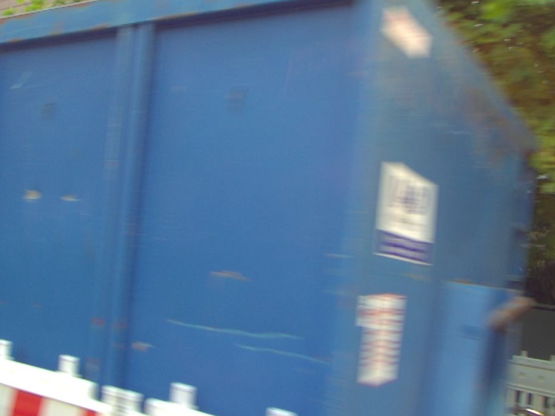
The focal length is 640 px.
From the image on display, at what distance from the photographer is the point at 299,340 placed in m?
2.02

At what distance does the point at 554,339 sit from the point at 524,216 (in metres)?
7.36

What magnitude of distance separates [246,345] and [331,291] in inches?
14.8

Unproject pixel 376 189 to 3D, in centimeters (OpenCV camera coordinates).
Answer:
(31, -5, 200)

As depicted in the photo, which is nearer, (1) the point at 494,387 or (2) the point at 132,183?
(2) the point at 132,183

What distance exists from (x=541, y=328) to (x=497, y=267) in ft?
26.0

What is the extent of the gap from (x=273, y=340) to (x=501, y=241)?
1879 millimetres

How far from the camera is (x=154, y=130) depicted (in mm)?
2393

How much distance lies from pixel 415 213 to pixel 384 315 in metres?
0.43

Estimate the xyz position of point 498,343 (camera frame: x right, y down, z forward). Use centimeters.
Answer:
(107, 64, 306)

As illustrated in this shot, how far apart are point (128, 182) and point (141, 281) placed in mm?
362

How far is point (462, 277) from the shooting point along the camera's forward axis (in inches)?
113

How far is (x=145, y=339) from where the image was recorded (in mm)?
2331

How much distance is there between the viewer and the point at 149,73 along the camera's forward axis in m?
2.46

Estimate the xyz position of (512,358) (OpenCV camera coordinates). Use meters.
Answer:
(1.14, 0.71, 3.07)

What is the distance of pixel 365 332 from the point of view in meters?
1.97

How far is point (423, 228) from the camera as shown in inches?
95.8

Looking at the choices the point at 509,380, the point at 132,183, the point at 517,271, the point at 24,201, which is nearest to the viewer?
the point at 132,183

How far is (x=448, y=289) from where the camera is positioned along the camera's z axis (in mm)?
2682

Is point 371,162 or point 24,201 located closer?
point 371,162

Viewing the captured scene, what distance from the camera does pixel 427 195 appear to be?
2419 millimetres

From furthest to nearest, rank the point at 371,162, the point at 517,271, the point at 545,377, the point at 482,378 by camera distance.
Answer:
the point at 545,377 → the point at 517,271 → the point at 482,378 → the point at 371,162
